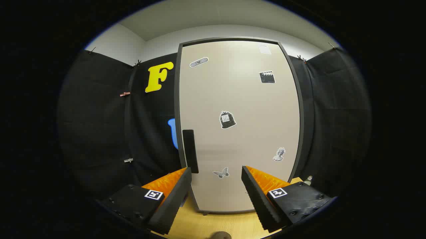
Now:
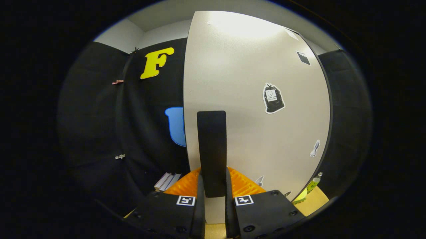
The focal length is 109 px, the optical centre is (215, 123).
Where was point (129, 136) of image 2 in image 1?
[137, 143]
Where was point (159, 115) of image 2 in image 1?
[163, 125]
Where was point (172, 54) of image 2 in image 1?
[171, 69]
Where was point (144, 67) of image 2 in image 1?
[148, 81]
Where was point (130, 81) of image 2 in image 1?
[136, 94]
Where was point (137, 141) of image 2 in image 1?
[144, 147]
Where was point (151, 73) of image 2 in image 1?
[155, 87]
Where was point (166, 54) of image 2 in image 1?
[167, 69]
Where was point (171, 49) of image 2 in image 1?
[171, 63]
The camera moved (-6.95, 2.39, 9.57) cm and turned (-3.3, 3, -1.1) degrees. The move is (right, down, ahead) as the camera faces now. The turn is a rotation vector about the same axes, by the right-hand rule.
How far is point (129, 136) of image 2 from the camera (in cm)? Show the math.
In image 1: (137, 143)
Lens distortion: too large to triangulate
Depth by eye ≈ 62.9 cm
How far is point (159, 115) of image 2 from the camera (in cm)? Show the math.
In image 1: (163, 125)
Lens distortion: too large to triangulate
Depth by eye ≈ 64.1 cm
